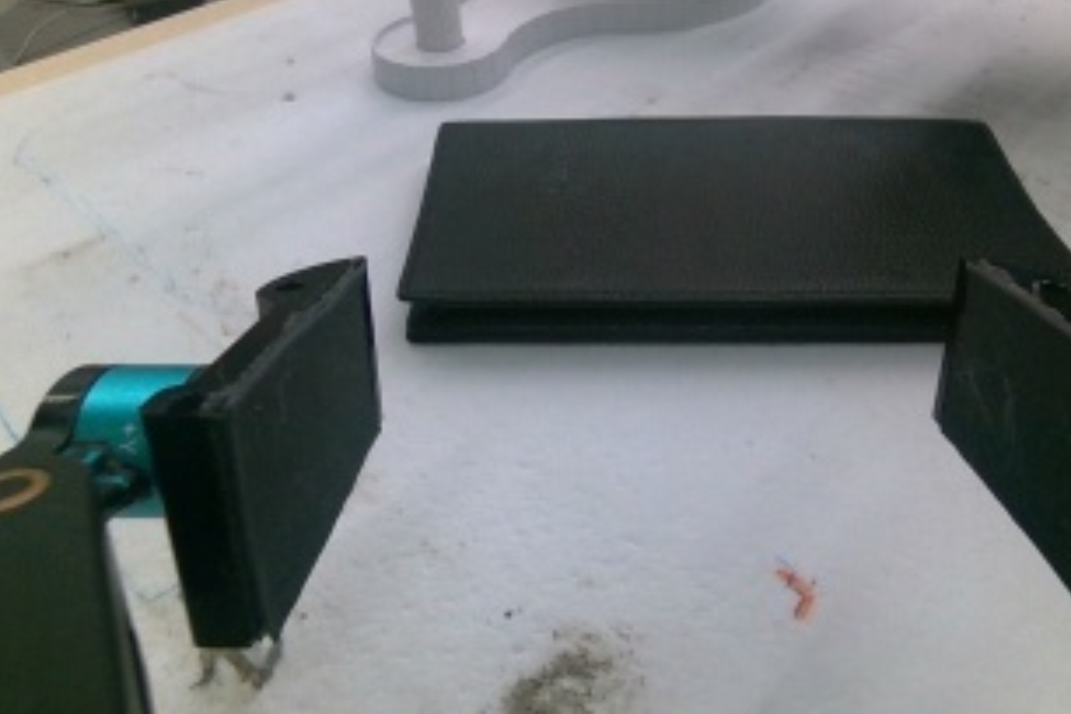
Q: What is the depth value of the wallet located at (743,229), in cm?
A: 22.3
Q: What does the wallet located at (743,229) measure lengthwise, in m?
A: 0.187
